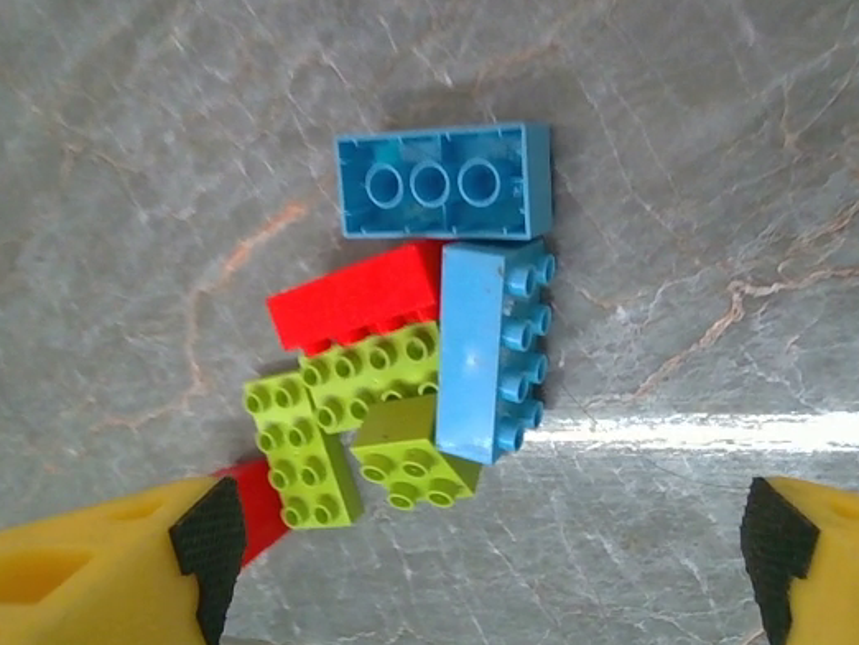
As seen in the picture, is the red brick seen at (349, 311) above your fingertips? Yes.
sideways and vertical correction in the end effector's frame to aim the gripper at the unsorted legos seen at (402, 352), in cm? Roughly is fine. Left 3 centimeters, then down 5 centimeters.
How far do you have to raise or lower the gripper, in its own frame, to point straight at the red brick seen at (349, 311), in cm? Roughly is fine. Down 3 centimeters.
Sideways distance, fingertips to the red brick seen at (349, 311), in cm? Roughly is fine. Left 4 centimeters.
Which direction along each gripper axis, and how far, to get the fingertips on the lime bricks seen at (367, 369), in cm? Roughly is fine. Left 4 centimeters, then down 6 centimeters, then forward 12 centimeters.
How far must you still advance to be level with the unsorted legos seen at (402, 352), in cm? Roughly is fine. 12 centimeters.
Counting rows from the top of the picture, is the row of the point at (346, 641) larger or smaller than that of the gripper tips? Larger.
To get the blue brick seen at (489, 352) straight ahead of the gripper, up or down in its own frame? Down.
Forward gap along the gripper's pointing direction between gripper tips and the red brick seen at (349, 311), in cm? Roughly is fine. 10 centimeters.
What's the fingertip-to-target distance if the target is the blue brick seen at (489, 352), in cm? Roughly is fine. 9 centimeters.
